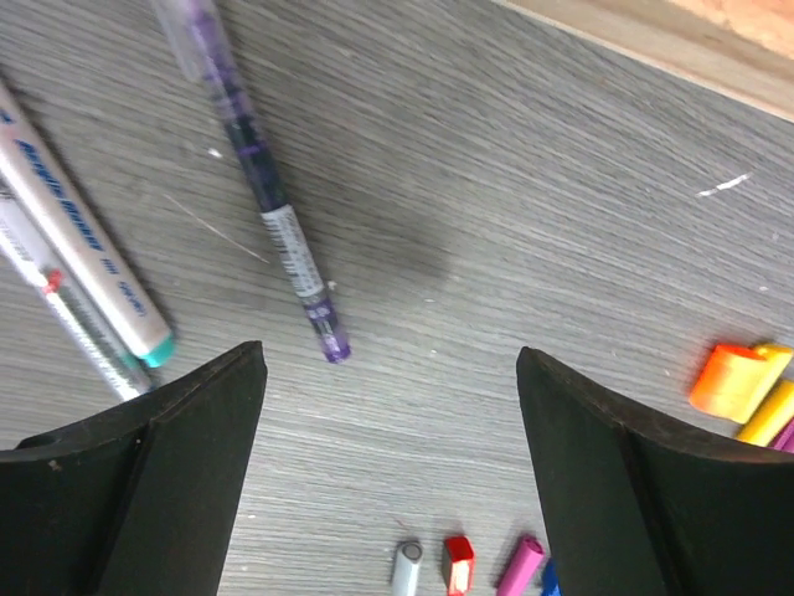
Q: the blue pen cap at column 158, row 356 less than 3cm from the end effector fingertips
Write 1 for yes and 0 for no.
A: 0
